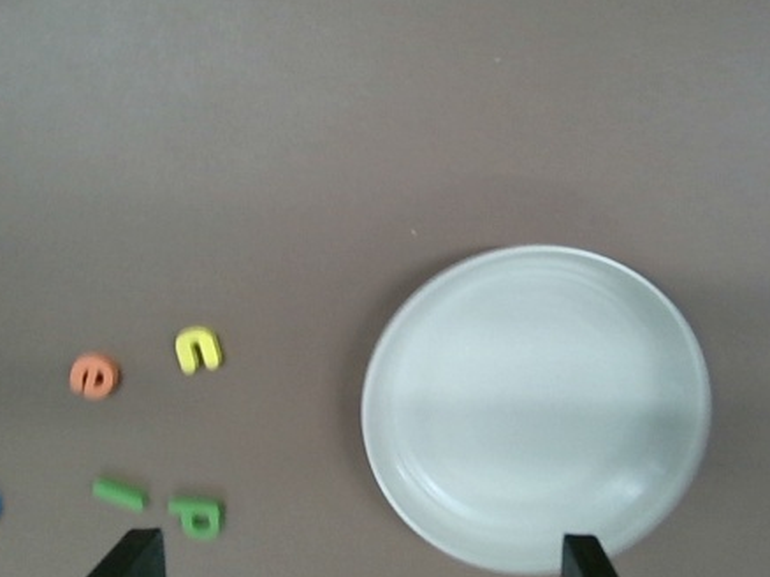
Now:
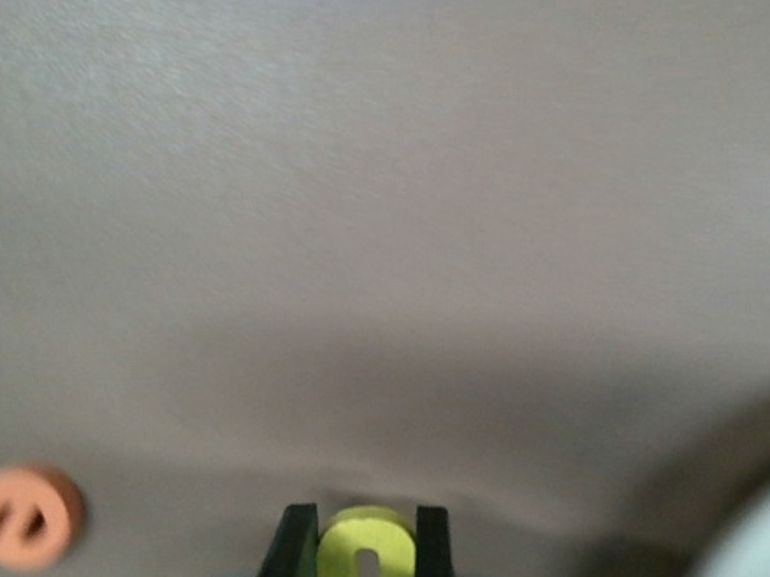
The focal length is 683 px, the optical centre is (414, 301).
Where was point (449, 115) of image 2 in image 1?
[237, 172]
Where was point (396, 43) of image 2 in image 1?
[207, 145]
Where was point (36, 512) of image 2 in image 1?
[99, 373]
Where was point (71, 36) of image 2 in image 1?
[69, 168]
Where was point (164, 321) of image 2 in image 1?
[135, 283]
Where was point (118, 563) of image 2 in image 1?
[139, 392]
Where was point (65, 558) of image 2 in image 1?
[116, 393]
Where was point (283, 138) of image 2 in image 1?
[168, 195]
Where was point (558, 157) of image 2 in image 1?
[289, 182]
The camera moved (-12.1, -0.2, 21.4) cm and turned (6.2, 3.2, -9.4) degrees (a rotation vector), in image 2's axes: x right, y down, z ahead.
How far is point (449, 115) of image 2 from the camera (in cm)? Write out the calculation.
In image 1: (237, 172)
Lens distortion: small
With the camera's turn undone = (237, 172) rotated by (-6.2, -3.2, 9.4) degrees = (217, 216)
Parallax in x = 217 − 449 = -232 px
Pixels from centre = 217 − 414 = -197 px
Depth = (focal length × move right − pixels from centre × move ahead) ÷ parallax = (683 × (-12.1) − (-197) × 21.4) ÷ (-232) = (-8264.3 − (-4215.8)) ÷ (-232) = -4048.5 ÷ (-232) = 17.5 cm
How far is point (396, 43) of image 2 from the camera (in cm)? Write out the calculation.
In image 1: (207, 145)
Lens distortion: small
With the camera's turn undone = (207, 145) rotated by (-6.2, -3.2, 9.4) degrees = (192, 184)
Parallax in x = 192 − 396 = -204 px
Pixels from centre = 192 − 414 = -222 px
Depth = (focal length × move right − pixels from centre × move ahead) ÷ parallax = (683 × (-12.1) − (-222) × 21.4) ÷ (-204) = (-8264.3 − (-4750.8)) ÷ (-204) = -3513.5 ÷ (-204) = 17.2 cm
